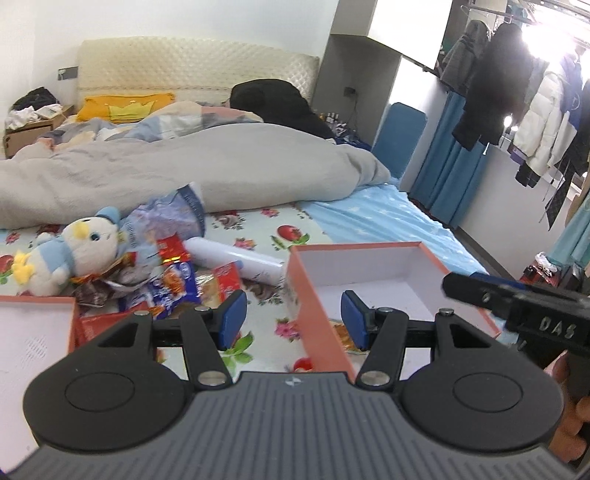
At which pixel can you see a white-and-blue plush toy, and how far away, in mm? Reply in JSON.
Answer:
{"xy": [74, 251], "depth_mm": 392}

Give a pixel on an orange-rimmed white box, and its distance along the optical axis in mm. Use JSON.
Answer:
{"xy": [372, 270], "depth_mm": 623}

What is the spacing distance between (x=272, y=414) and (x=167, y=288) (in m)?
0.471

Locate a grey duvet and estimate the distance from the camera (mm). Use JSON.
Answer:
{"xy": [184, 166], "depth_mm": 749}

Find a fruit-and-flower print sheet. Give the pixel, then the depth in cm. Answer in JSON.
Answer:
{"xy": [280, 233], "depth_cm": 73.1}

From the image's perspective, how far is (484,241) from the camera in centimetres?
208.3

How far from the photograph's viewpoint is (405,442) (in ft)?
0.123

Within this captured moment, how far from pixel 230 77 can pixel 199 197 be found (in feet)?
5.080

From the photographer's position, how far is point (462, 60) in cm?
117.7

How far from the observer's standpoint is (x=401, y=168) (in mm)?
1862

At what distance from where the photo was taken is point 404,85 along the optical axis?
1.808 meters

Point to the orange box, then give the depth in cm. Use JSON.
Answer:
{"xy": [321, 325], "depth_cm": 39.4}

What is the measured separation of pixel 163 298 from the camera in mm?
448

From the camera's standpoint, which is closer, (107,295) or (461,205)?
(107,295)

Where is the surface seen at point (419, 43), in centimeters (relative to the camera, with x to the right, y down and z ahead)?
(95.0, -142.5, 156.9)

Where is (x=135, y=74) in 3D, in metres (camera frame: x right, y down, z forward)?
(-1.068, -1.057, 1.411)

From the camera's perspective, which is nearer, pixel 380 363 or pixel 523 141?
pixel 380 363

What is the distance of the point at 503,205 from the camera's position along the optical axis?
6.134ft

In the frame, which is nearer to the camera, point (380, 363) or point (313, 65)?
point (380, 363)

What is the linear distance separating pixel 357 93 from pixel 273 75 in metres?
0.756

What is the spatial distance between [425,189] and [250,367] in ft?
8.468

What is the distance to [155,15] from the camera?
1.287 metres
